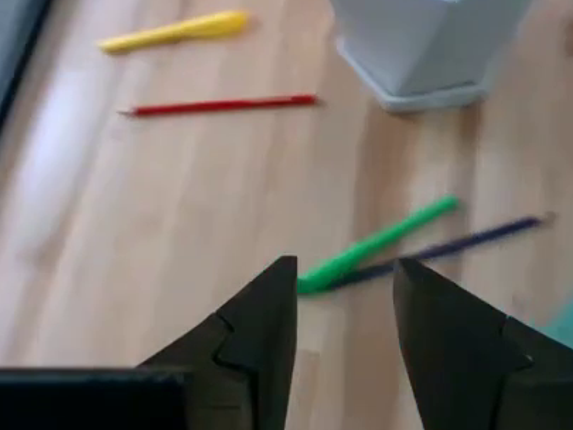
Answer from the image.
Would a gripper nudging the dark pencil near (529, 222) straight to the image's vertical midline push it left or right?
Left
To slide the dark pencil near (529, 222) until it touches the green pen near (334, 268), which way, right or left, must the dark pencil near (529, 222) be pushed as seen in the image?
Left
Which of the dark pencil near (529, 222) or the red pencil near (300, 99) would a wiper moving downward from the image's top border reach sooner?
The red pencil
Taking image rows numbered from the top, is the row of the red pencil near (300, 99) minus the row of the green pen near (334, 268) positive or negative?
Negative
